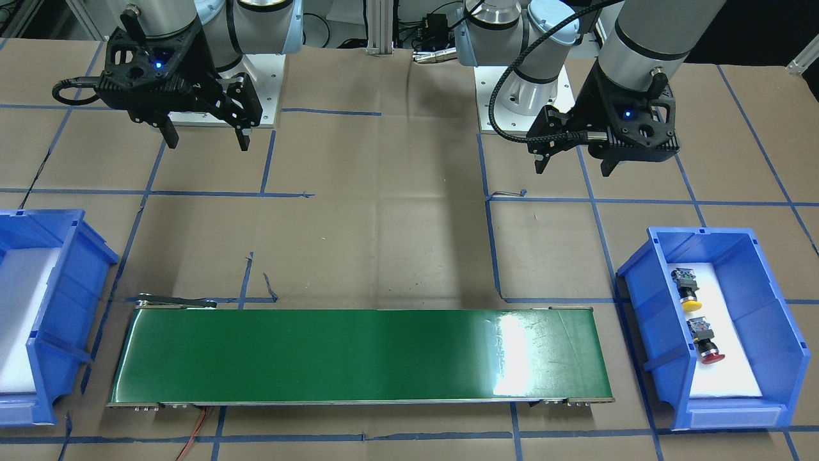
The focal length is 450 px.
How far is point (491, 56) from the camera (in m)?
0.951
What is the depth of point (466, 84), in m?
1.148
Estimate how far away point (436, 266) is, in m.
0.898
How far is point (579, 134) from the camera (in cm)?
53.4
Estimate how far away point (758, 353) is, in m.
0.787
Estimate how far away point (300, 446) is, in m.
0.721
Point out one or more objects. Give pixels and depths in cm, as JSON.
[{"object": "red black wire pair", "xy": [204, 410], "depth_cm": 73.4}, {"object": "aluminium frame post", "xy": [380, 13], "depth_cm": 109.0}]
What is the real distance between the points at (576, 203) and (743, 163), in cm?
46.4
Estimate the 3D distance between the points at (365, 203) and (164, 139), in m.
0.453
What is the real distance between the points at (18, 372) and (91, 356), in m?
0.098
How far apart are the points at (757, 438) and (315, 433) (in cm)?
75.4
